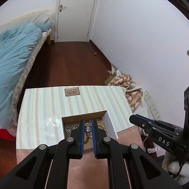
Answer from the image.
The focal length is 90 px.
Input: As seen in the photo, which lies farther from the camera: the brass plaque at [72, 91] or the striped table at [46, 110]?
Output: the brass plaque
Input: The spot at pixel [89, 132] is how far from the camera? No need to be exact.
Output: 34 centimeters
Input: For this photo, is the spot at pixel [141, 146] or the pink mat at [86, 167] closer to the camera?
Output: the pink mat at [86, 167]
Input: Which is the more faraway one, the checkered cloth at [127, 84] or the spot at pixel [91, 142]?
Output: the checkered cloth at [127, 84]
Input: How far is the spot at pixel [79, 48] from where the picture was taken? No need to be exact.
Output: 179 centimeters
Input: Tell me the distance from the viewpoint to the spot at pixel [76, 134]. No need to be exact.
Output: 8 centimeters
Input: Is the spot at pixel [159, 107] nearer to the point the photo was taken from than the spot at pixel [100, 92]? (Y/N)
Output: N
